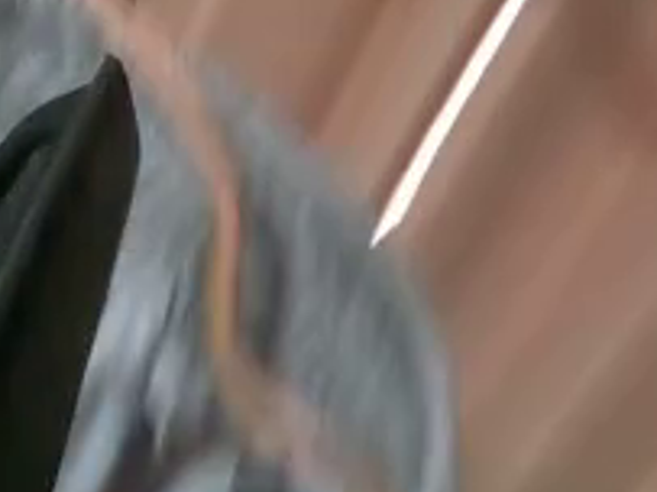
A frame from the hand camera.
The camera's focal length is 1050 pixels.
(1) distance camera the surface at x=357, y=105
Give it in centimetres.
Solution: 75.3 centimetres
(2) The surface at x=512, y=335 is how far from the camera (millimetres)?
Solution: 761 millimetres
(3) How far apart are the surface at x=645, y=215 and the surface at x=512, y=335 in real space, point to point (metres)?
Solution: 0.149 metres
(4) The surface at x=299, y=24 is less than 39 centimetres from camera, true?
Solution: no
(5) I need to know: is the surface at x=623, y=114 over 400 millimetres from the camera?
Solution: yes
